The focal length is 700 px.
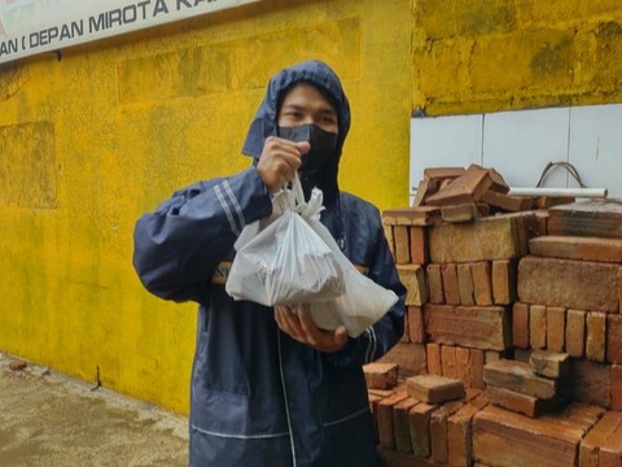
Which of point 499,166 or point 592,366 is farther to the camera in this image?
point 499,166

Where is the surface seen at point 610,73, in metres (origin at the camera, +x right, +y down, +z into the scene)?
(1.14, -0.61, 2.65)

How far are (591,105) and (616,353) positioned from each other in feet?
3.50

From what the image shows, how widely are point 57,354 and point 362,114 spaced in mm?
3823

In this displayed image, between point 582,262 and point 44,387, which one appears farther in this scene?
point 44,387

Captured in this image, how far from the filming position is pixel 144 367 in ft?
17.3

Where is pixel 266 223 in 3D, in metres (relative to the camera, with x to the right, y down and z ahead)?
(-0.11, -0.02, 1.73)

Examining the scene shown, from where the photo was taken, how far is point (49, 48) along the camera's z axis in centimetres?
559

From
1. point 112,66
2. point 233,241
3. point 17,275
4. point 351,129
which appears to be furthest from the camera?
point 17,275

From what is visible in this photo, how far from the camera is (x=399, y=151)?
3.58m

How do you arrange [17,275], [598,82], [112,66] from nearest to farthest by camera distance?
[598,82] → [112,66] → [17,275]

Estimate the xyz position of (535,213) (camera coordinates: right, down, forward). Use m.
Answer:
(0.79, -0.07, 2.46)

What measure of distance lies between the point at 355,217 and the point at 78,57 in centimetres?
426

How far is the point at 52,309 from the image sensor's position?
19.9 ft

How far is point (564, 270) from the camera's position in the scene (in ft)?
7.22

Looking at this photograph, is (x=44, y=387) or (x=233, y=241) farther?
(x=44, y=387)

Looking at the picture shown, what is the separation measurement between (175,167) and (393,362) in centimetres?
278

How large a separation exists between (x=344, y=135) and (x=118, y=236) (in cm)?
367

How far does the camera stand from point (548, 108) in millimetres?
2806

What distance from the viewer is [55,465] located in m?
4.33

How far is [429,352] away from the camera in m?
2.48

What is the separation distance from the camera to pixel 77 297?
5.78 meters

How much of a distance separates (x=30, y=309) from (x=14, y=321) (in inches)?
14.6
